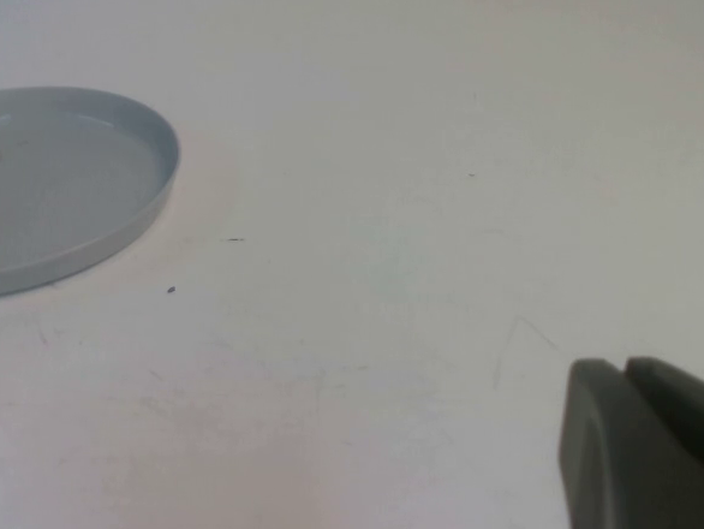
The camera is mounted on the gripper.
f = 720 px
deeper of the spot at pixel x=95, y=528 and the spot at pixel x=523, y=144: The spot at pixel x=523, y=144
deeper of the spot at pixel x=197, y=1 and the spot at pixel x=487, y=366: The spot at pixel x=197, y=1
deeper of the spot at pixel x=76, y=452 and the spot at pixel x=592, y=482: The spot at pixel x=76, y=452
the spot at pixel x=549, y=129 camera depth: 44.2 centimeters
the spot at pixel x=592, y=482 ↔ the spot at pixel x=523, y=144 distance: 36.4 centimeters
